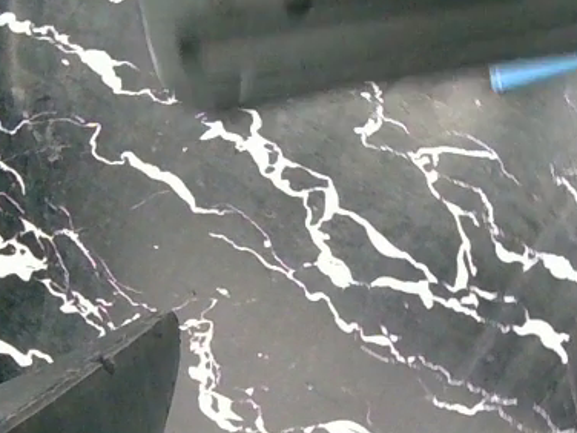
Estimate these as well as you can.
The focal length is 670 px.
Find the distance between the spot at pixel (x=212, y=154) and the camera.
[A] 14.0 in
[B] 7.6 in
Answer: [A] 14.0 in
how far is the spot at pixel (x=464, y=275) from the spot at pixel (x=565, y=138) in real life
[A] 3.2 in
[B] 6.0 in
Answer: [A] 3.2 in
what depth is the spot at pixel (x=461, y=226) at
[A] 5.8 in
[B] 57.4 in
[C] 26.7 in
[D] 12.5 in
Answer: [D] 12.5 in
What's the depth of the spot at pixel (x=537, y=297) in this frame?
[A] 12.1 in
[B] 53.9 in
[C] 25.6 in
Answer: [A] 12.1 in
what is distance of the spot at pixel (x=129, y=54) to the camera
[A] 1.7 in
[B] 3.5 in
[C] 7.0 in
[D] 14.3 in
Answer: [D] 14.3 in
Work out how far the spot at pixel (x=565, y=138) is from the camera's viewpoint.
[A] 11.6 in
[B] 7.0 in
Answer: [A] 11.6 in
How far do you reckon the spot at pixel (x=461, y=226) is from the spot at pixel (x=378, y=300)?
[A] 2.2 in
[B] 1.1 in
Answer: [A] 2.2 in
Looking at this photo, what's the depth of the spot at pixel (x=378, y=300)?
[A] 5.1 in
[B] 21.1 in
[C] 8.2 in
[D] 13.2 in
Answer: [D] 13.2 in
